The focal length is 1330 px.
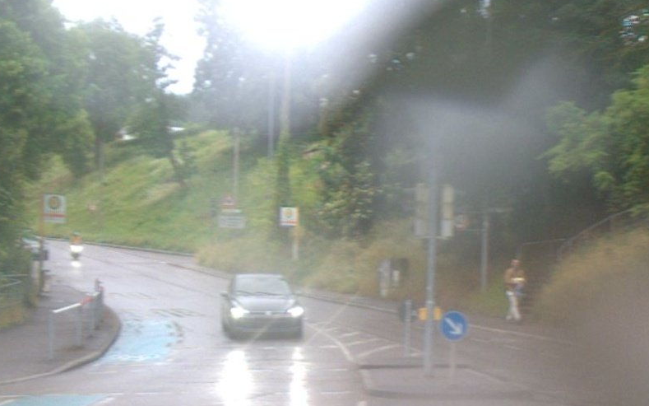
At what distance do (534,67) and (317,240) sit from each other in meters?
24.7

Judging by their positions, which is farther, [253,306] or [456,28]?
[456,28]

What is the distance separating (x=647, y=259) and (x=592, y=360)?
10.3m

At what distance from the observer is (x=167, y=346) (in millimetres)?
28061

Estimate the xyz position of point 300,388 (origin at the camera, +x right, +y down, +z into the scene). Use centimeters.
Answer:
(-36, 267, 1999)

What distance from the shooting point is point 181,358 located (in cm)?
2526

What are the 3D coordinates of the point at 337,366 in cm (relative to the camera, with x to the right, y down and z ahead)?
(24, 278, 2368)

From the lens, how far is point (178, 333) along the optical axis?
3128cm

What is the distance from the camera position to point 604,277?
34991 millimetres

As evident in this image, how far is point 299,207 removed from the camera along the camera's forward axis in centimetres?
6929

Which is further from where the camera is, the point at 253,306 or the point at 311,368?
the point at 253,306

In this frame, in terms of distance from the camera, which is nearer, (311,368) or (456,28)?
(311,368)

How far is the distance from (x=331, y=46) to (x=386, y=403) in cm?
2998

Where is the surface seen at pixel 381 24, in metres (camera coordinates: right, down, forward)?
(1.90, -5.64, 44.67)

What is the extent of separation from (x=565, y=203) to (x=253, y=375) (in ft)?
86.2

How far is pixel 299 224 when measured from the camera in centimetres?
7162

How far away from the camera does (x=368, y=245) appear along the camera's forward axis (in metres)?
56.3

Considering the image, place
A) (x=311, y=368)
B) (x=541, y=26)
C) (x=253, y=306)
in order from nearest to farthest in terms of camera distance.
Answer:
(x=311, y=368) < (x=253, y=306) < (x=541, y=26)

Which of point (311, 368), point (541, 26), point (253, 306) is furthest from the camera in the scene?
point (541, 26)

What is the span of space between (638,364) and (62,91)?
67.0ft

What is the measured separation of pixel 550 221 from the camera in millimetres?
45719

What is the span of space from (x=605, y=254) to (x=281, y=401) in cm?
2055

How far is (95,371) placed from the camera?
75.4ft
